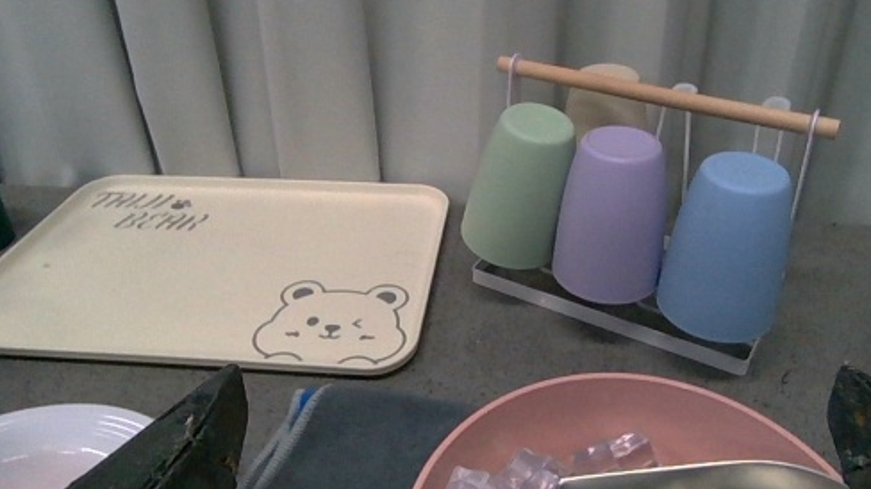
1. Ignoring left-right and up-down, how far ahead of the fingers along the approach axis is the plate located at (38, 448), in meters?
Along the tool axis, the plate located at (38, 448) sits beyond the tool tip by 0.223 meters.
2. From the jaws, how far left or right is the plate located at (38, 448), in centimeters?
The left/right displacement of the plate located at (38, 448) relative to the tool tip is 26.5 centimeters to the left.
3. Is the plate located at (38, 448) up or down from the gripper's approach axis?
For pointing at the plate located at (38, 448), the required vertical shift in the end effector's frame is down.
